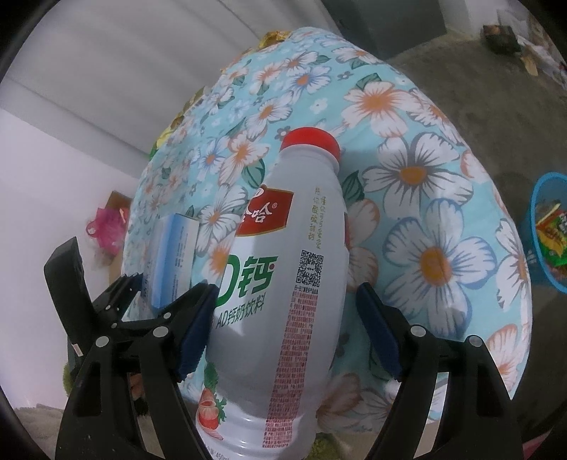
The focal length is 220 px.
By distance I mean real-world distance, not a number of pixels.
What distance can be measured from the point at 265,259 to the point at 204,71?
1.101 meters

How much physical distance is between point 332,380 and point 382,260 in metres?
0.068

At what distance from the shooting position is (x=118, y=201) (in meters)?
1.008

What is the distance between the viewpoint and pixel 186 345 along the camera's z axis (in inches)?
2.58

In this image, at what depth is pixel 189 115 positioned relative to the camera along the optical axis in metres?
0.364

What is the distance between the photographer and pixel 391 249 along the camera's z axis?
10.1 centimetres

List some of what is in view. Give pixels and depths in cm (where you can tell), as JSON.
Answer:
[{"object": "white drink bottle", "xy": [284, 283], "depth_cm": 7.5}, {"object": "blue bin", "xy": [535, 198]}, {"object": "pink bag", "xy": [106, 226], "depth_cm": 92.0}, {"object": "red cap", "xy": [312, 142], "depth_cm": 11.2}]

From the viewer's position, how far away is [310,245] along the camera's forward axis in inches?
3.23

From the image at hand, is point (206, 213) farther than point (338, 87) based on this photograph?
Yes

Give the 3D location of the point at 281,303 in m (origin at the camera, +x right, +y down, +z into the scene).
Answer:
(-0.003, 0.024, 0.073)

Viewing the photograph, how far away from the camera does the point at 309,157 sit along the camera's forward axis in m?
0.106

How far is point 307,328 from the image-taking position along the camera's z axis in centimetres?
7.3

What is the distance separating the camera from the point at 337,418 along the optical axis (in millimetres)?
83

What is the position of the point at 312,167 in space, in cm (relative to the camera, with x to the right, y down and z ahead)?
(1.1, -3.1, 10.0)

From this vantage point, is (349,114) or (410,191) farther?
(349,114)

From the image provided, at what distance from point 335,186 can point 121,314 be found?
22.0 cm

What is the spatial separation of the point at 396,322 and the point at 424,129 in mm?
113

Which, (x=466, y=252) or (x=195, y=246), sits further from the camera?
(x=195, y=246)
